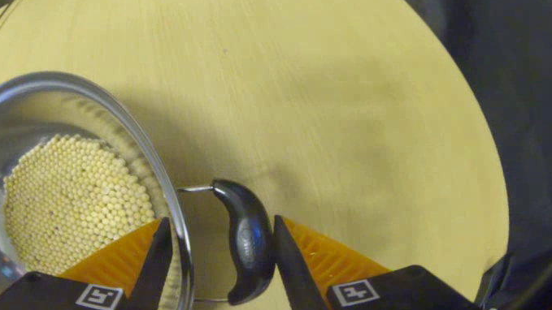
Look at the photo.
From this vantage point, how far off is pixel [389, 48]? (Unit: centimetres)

24.8 cm.

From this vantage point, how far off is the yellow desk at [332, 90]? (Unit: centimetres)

22.5 cm.

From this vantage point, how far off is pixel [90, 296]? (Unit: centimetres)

5.9 cm.

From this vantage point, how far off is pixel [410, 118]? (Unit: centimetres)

22.6 cm.

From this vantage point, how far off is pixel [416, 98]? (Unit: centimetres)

23.3 cm.

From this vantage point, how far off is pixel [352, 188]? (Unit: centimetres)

20.3 cm.

